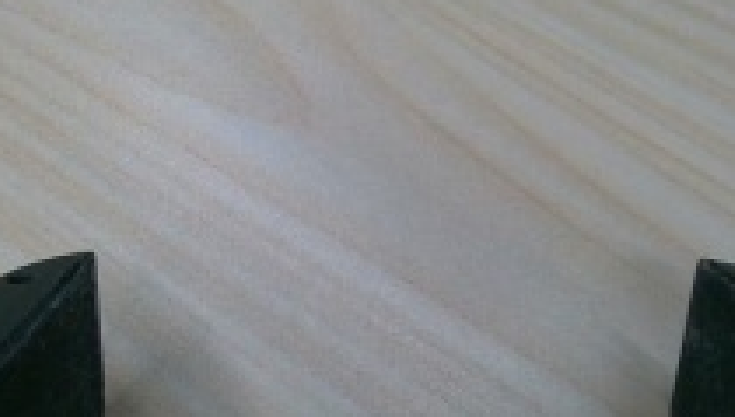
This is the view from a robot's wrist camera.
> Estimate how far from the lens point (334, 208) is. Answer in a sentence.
In camera coordinates, point (334, 208) has a depth of 121 mm.
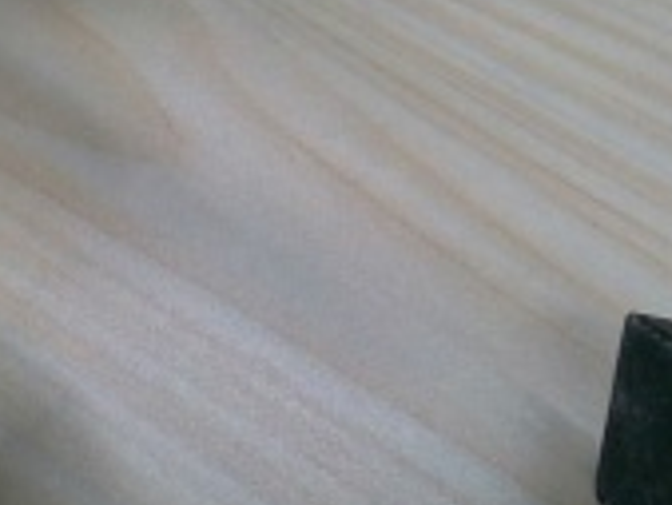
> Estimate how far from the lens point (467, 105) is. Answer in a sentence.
In camera coordinates, point (467, 105) has a depth of 142 mm.
